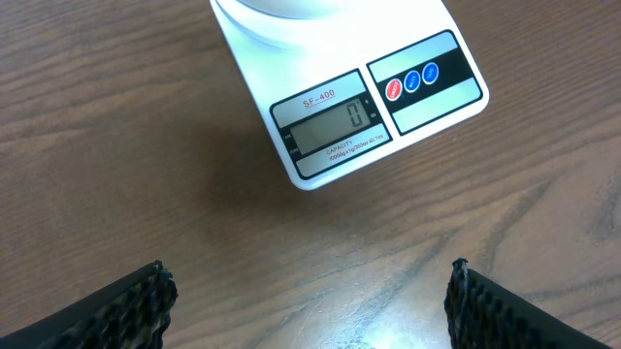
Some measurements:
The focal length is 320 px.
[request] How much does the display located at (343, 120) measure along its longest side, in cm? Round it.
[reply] 5
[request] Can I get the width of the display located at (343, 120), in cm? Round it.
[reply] 2
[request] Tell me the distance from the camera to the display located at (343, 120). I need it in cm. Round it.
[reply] 21
